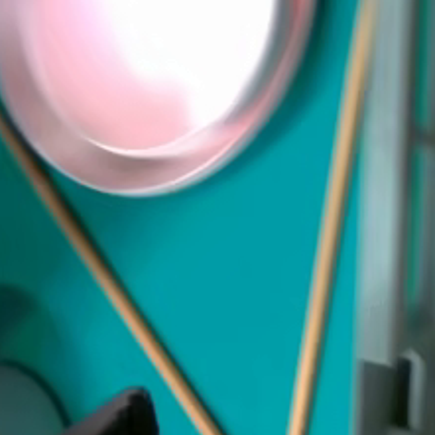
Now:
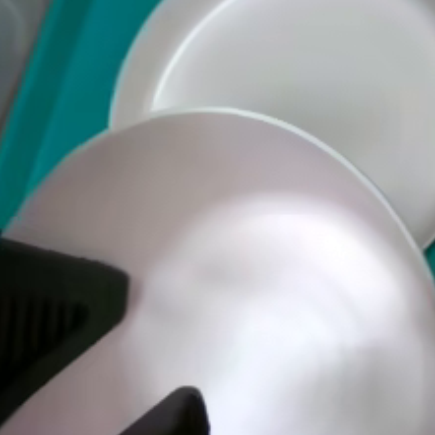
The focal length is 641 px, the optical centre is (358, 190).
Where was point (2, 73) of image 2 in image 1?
out of view
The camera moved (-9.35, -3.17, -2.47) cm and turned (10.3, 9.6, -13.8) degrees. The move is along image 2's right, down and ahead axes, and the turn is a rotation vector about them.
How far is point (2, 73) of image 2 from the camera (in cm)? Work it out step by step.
Same point in image 1: out of view, so can't triangulate
Depth ≈ 36.3 cm
